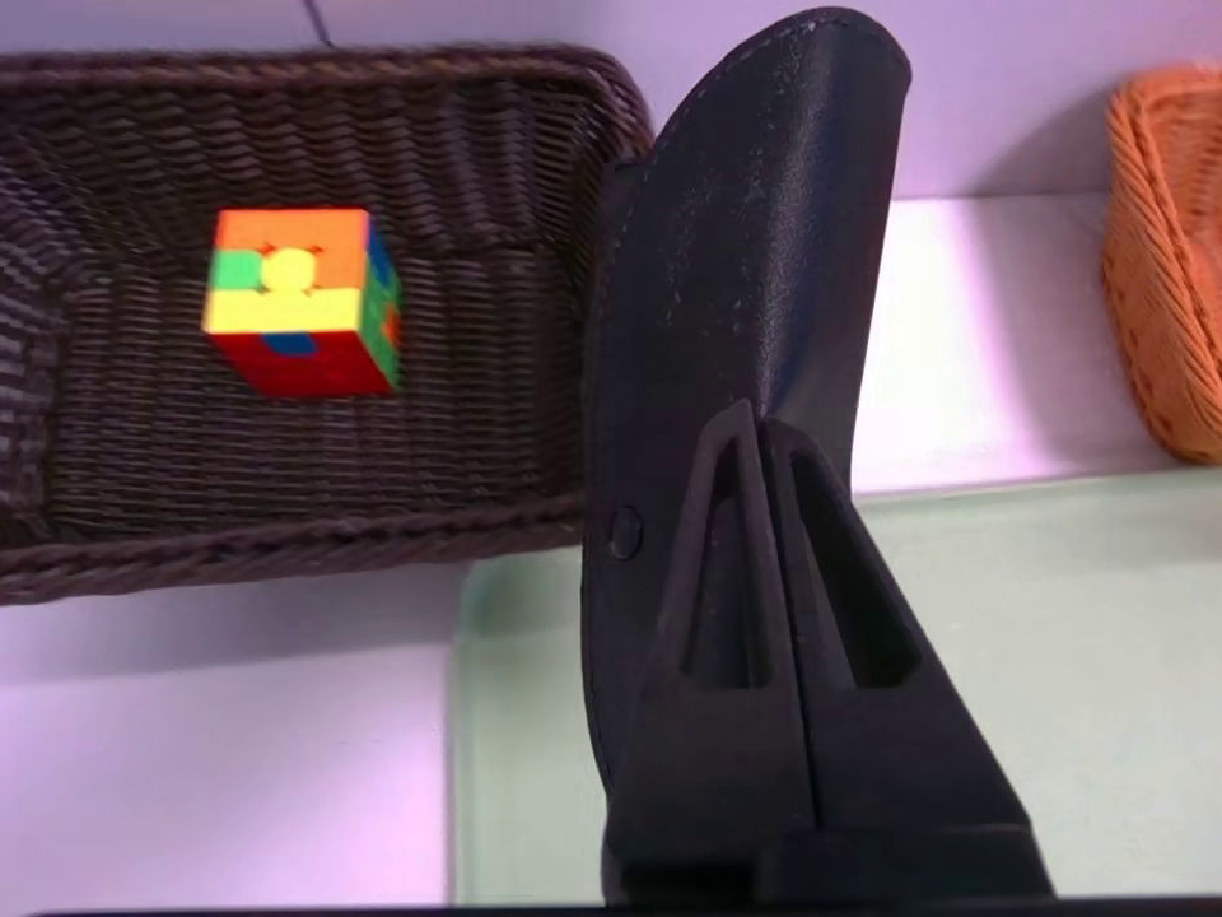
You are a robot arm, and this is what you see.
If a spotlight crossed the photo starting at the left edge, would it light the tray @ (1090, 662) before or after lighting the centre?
after
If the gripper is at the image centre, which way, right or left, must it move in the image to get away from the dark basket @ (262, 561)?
right
